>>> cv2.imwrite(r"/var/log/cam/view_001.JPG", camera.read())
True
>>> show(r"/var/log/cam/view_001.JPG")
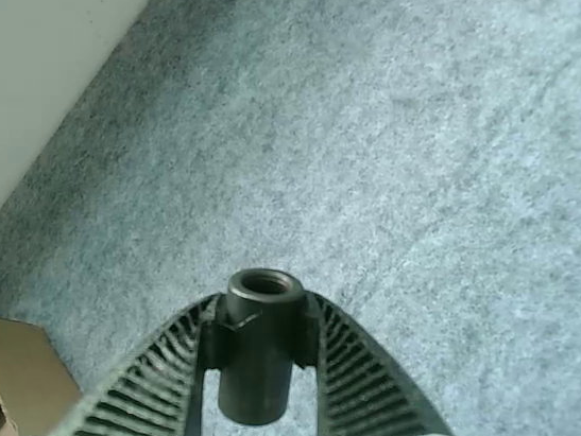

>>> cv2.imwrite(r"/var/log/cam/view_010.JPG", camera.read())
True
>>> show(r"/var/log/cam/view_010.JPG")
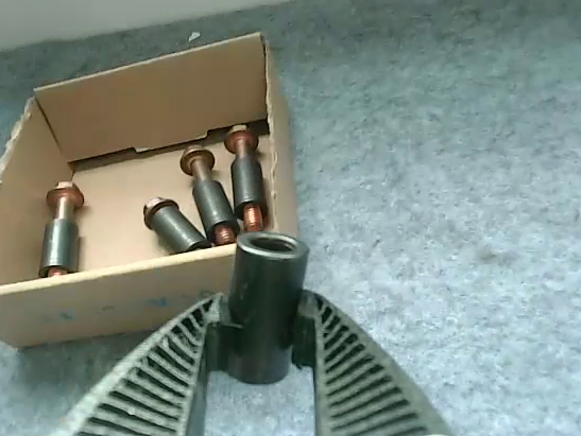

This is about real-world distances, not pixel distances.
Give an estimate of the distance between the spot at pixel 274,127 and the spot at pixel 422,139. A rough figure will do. It comes to 90 millimeters.
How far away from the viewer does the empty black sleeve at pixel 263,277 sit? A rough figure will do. Roughly 110 millimeters from the viewpoint.
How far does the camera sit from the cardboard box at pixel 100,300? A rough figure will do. Roughly 211 millimeters from the viewpoint.
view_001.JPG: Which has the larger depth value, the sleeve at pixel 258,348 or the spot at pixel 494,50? The spot at pixel 494,50 is further.
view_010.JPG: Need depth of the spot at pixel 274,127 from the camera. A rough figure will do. About 236 millimeters.
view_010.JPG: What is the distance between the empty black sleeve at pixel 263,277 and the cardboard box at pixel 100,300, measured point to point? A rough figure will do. ~130 millimeters
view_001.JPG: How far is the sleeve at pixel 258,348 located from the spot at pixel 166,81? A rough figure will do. Estimated: 259 millimeters.
